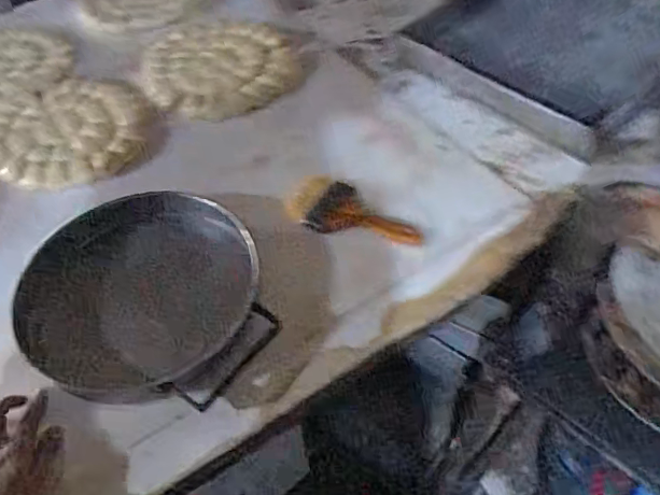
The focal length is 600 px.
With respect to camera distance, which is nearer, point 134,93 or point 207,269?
point 207,269

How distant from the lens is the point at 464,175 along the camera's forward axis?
0.930 m

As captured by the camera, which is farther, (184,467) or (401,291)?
(401,291)

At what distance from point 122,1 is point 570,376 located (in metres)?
1.186

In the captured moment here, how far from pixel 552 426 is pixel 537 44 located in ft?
2.832

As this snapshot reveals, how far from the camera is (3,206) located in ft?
3.132

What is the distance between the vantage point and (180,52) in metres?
1.173

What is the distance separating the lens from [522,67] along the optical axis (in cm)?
127.2

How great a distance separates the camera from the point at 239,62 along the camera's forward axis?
3.672ft

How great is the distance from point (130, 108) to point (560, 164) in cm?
73.0

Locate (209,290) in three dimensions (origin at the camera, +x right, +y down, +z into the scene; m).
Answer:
(-0.166, 0.058, 0.825)

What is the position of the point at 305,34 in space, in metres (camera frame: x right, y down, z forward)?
(-0.051, -0.442, 1.245)

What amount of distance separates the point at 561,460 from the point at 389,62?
987 millimetres

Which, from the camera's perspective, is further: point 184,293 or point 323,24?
point 323,24

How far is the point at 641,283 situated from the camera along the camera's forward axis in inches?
31.40

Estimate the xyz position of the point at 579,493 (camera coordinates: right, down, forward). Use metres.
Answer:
(0.569, 0.560, 1.367)

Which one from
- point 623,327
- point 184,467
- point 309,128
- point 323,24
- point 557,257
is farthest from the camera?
point 323,24

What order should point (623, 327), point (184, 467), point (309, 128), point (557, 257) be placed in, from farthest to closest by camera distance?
point (309, 128) → point (557, 257) → point (623, 327) → point (184, 467)

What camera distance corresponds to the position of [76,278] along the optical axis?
816 millimetres

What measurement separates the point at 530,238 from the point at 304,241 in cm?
32.2

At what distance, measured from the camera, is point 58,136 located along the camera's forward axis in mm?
1020

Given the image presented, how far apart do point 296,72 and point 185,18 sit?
1.221ft

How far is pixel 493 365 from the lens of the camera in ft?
3.479
